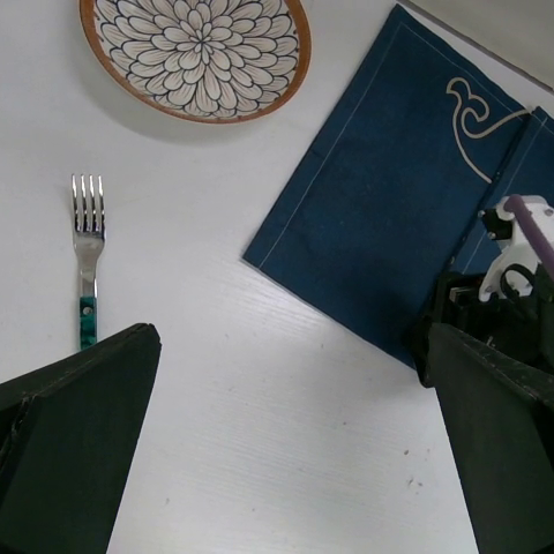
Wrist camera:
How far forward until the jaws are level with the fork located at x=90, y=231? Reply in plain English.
The axial distance from the jaws to the fork located at x=90, y=231 is 18.8 centimeters.
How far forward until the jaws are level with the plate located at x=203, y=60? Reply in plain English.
The axial distance from the jaws to the plate located at x=203, y=60 is 35.3 centimeters.
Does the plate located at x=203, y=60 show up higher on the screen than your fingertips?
Yes.
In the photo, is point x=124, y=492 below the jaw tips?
Yes.
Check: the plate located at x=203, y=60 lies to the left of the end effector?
Yes
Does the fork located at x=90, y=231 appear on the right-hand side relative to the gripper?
No
